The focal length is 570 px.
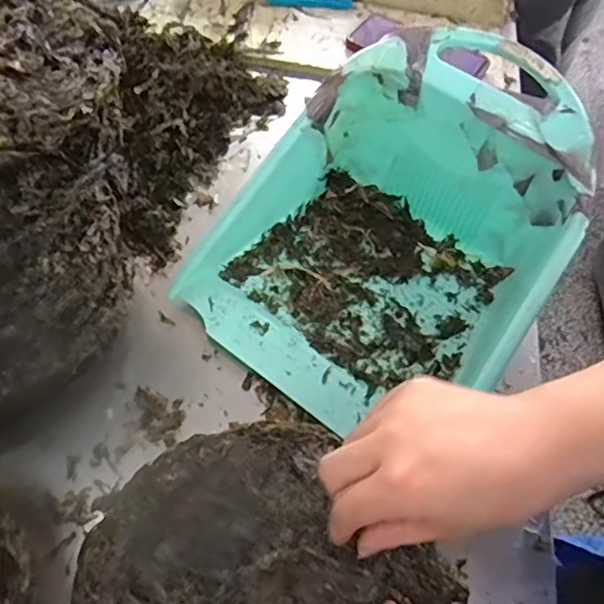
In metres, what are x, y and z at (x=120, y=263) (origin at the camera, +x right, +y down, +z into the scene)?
(-0.148, -0.032, 0.461)

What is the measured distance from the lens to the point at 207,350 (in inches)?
18.45

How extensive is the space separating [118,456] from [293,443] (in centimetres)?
14.3

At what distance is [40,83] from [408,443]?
253 mm

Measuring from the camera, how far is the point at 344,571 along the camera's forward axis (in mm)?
326

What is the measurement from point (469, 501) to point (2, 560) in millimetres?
271

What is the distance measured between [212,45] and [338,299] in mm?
368

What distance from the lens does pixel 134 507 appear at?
32.6 centimetres

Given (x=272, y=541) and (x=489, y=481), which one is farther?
(x=272, y=541)

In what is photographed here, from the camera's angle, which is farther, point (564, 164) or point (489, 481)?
point (564, 164)

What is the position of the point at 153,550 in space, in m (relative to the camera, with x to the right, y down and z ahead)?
(-0.082, 0.136, 0.322)

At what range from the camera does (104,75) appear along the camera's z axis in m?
0.291

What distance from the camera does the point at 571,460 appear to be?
0.283m

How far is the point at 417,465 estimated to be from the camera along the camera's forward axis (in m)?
0.272

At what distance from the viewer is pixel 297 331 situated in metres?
0.474

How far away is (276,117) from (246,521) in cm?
44.8

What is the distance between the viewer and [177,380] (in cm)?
45.5

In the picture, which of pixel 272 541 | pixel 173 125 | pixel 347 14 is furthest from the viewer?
pixel 347 14

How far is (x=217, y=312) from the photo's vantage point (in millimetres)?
476

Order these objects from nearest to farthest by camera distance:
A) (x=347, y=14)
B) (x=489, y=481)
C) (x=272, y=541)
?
(x=489, y=481)
(x=272, y=541)
(x=347, y=14)

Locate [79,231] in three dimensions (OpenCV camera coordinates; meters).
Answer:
(-0.149, -0.048, 0.380)

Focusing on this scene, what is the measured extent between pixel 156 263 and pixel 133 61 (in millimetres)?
243
